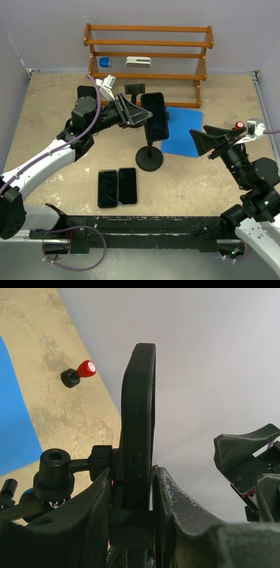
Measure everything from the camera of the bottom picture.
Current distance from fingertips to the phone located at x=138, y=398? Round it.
6 centimeters

